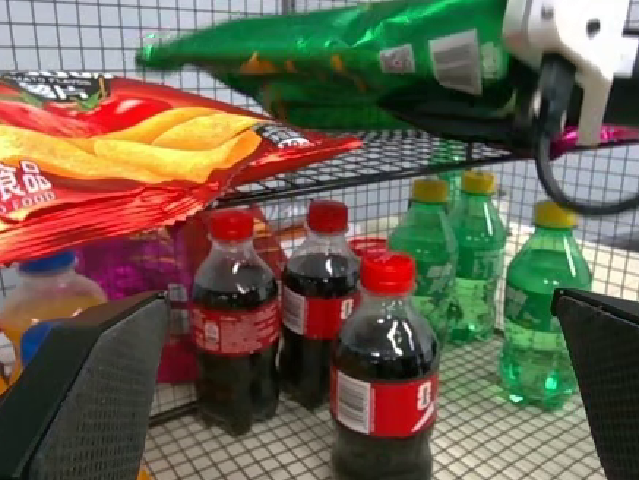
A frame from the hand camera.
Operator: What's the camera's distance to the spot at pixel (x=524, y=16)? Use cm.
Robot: approximately 21.7 cm
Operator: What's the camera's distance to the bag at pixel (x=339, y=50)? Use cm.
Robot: approximately 27.5 cm
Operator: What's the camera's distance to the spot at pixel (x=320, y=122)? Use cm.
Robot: approximately 33.3 cm
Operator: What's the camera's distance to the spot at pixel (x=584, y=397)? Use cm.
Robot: approximately 9.5 cm
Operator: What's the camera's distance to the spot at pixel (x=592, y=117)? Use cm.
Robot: approximately 24.9 cm
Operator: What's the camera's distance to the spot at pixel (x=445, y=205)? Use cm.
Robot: approximately 47.1 cm
